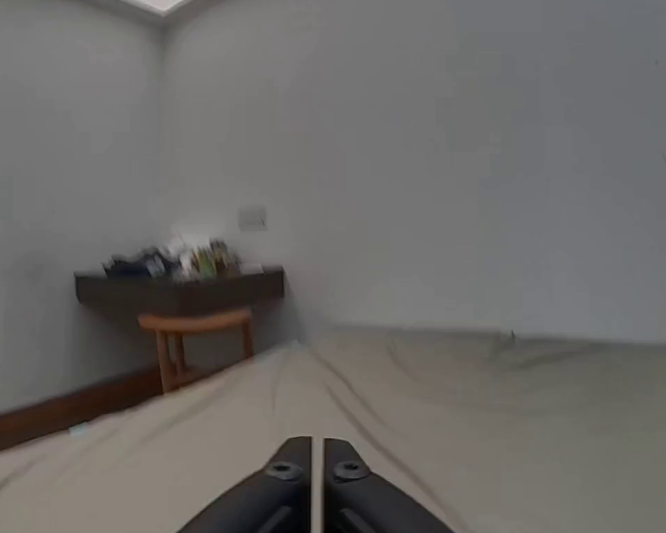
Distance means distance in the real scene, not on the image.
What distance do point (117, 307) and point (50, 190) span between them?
31.17 inches

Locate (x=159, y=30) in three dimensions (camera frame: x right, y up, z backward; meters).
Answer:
(-1.166, 1.607, -2.193)

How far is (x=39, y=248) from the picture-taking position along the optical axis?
1674 mm

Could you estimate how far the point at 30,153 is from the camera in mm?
1606

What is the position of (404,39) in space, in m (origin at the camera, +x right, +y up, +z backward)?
(0.307, 0.961, -1.473)

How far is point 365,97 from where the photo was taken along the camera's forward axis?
1.58 meters

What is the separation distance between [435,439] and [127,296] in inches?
55.30

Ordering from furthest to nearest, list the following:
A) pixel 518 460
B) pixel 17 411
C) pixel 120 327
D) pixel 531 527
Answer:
pixel 120 327 > pixel 17 411 > pixel 518 460 > pixel 531 527

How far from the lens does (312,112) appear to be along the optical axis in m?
1.72

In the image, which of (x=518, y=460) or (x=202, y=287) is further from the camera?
(x=202, y=287)

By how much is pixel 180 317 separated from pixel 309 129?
1000 mm

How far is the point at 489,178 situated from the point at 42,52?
7.750 ft

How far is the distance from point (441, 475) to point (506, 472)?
0.12 m

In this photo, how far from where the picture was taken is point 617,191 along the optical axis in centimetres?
114.8

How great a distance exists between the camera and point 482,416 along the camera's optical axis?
0.80m

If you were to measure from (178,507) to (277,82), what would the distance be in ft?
5.97

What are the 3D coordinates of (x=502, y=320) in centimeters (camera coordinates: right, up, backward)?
(64.0, -20.2, -139.6)

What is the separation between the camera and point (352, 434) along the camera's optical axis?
0.75 m

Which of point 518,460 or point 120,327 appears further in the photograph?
point 120,327

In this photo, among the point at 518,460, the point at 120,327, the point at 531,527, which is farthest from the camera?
the point at 120,327

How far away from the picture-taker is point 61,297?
70.13 inches

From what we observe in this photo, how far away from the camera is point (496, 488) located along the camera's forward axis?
21.24 inches

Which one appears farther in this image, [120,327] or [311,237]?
[120,327]
